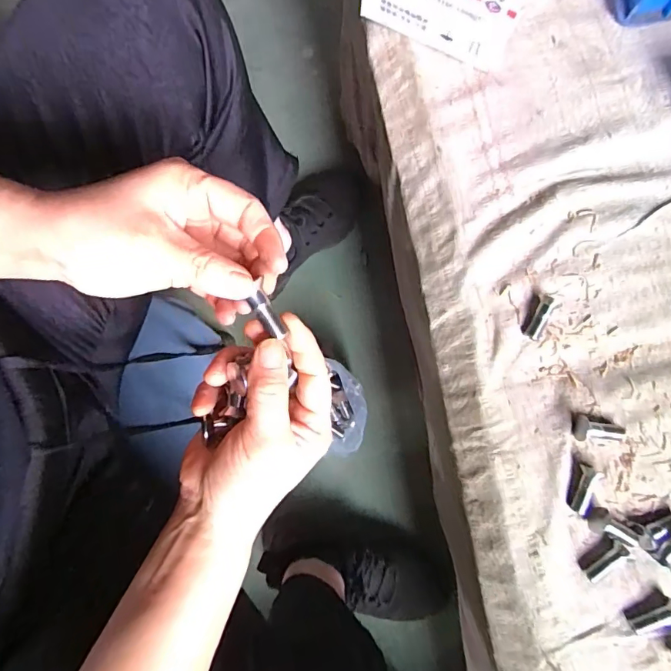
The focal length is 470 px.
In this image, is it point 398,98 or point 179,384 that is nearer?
point 398,98

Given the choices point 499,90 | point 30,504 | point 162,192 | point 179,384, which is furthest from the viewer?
point 179,384

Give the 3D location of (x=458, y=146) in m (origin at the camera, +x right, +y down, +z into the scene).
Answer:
(0.104, -0.160, 0.395)

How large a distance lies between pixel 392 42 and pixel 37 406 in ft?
1.358

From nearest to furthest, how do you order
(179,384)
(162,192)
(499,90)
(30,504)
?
1. (162,192)
2. (30,504)
3. (499,90)
4. (179,384)

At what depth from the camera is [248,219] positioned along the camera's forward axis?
248mm

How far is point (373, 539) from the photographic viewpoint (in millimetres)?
594

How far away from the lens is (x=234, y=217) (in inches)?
9.92

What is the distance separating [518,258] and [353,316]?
14.58 inches

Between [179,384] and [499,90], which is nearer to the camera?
[499,90]

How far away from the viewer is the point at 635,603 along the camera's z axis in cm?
34.7

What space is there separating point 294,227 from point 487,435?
0.365 metres

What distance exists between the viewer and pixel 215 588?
24.9 cm

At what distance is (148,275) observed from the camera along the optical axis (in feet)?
0.823

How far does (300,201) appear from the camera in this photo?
2.116 ft

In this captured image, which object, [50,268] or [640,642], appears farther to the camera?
[640,642]

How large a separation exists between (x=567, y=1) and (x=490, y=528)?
1.520 feet

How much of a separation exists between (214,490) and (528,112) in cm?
39.1

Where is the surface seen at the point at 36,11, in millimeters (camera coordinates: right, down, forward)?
(-187, -203, 292)

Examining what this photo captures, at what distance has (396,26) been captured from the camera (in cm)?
40.5

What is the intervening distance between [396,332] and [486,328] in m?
0.339

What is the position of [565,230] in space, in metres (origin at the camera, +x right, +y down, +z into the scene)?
(0.191, -0.087, 0.386)

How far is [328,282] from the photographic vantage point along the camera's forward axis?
73.2cm
